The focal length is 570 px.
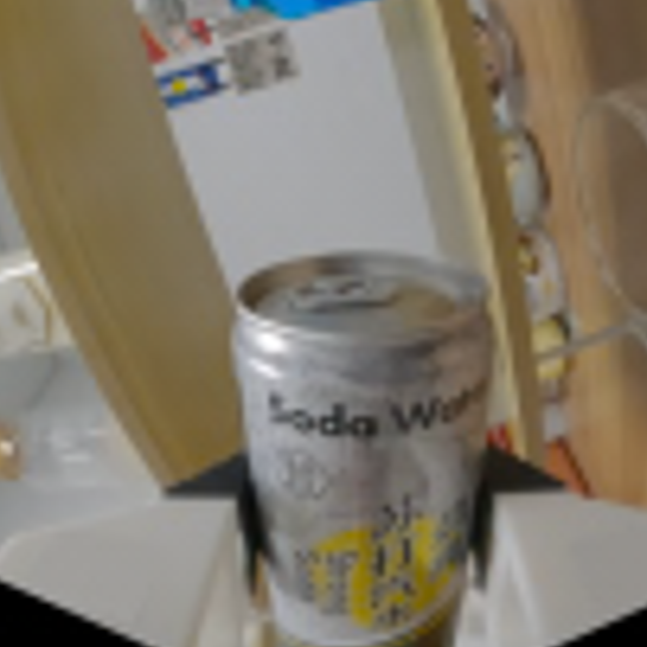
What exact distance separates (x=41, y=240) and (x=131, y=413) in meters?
0.08

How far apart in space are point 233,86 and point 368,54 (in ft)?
1.65

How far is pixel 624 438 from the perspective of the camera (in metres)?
0.55

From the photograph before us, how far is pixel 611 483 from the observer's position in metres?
0.63

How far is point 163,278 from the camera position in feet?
1.00

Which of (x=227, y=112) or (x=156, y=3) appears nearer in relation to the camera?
(x=156, y=3)

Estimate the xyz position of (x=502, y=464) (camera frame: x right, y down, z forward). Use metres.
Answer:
(0.041, 0.035, 0.125)

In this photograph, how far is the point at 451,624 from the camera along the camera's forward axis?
12.7cm

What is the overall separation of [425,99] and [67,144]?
0.17 meters

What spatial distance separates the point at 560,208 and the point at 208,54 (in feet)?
5.35

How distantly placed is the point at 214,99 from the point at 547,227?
5.206ft

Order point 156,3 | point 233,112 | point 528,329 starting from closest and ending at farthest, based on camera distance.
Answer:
point 156,3 < point 528,329 < point 233,112

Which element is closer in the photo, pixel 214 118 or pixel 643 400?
pixel 643 400

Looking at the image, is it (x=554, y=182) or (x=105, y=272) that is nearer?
(x=105, y=272)

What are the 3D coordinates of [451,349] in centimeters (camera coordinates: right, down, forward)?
(2.1, 0.5, 9.3)

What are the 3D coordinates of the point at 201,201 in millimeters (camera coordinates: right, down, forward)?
(-473, -454, 2092)

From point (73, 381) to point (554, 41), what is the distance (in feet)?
7.83

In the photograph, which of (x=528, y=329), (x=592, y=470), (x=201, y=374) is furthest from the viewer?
(x=592, y=470)

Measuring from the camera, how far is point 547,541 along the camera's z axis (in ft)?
0.29

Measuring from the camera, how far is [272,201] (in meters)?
2.09

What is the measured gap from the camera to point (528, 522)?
0.10 metres

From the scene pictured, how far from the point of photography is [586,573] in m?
0.08

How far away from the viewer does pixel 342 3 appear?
0.18m
